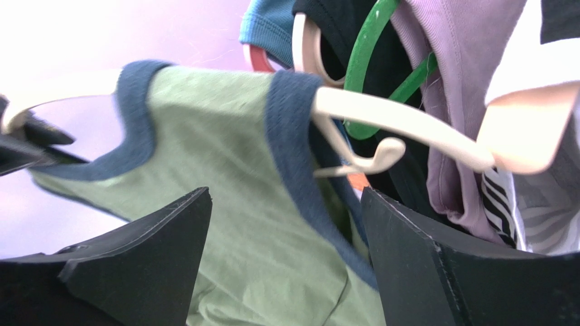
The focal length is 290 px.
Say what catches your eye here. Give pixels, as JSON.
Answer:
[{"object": "hanger", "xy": [401, 122]}]

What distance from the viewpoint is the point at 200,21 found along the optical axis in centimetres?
70.1

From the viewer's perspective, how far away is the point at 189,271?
12.0 cm

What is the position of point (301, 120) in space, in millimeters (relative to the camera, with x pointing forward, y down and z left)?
(123, -18, -6)

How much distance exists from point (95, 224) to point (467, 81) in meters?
0.848

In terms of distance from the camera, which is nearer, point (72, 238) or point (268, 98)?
point (268, 98)

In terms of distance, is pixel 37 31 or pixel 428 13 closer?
pixel 428 13

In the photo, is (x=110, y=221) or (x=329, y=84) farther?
(x=110, y=221)

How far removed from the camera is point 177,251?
107 millimetres

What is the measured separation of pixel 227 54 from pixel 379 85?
678 mm

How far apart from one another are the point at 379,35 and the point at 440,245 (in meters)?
0.112

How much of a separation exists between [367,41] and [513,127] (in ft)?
0.242

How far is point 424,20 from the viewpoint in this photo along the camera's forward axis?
147 millimetres

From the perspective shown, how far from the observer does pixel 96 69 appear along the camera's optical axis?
611 mm

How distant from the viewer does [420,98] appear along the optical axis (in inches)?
7.86

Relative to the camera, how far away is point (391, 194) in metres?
0.243

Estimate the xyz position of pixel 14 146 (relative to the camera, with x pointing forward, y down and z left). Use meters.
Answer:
(0.206, -0.011, 0.193)

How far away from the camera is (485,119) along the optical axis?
0.386 feet
